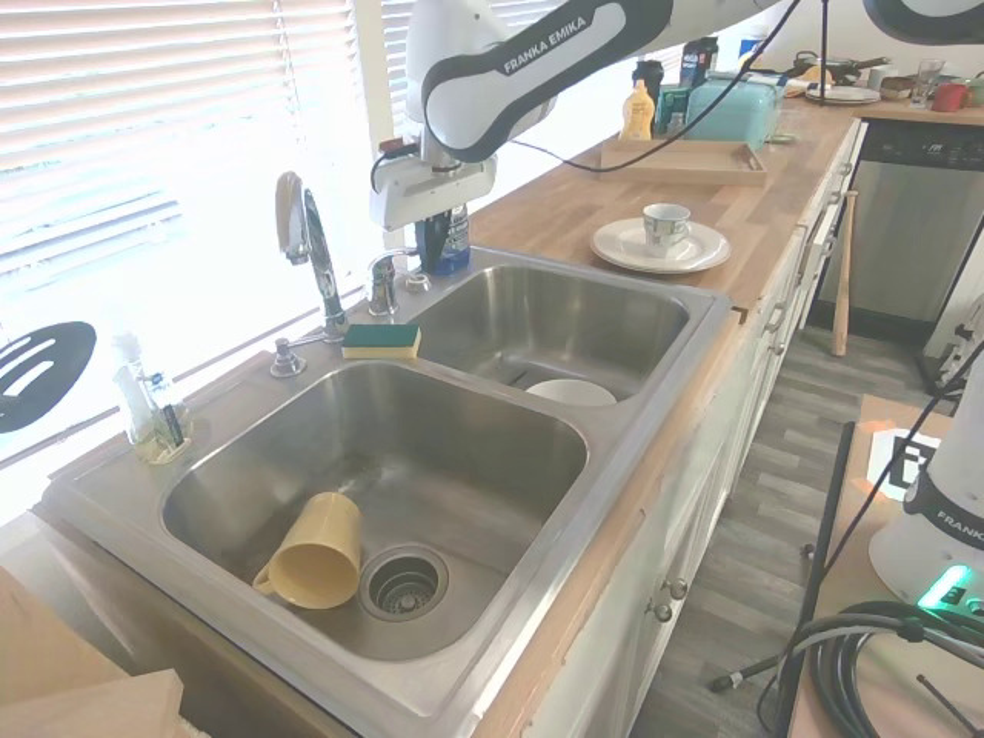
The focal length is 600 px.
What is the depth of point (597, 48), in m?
0.512
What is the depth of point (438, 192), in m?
0.776
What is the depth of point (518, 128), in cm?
62.0
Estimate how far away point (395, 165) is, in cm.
71.6
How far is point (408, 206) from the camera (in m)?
0.749
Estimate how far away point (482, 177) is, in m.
0.822
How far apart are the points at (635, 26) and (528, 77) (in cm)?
9.9
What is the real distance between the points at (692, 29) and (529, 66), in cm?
14.1
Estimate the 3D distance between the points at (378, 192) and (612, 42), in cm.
32.3
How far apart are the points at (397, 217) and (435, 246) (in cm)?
10.7
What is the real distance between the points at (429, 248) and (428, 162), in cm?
13.6
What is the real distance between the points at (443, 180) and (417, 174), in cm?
5.2
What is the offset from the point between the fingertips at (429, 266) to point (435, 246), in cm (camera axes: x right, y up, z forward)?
1.2, 2.3, -2.9
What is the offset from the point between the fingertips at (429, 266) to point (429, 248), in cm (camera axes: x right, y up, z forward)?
0.4, 1.9, -3.9
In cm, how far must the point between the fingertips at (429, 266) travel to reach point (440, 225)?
7.1
